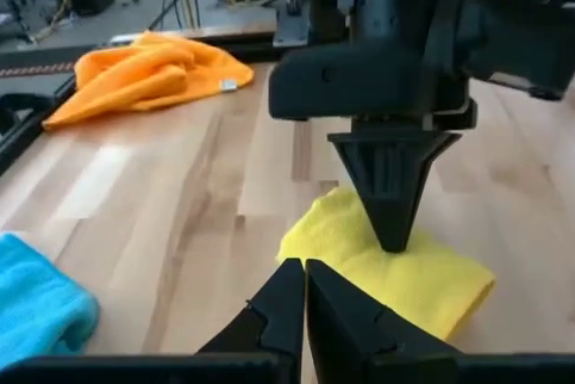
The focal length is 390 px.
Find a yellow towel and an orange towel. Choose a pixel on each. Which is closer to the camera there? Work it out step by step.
Yellow towel: at (426, 282), depth ≈ 21.1 cm
Orange towel: at (167, 70), depth ≈ 49.7 cm
Depths: 21.1 < 49.7
Closer to the camera: yellow towel
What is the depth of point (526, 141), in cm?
36.0
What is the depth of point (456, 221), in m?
0.30
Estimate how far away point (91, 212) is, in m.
0.36
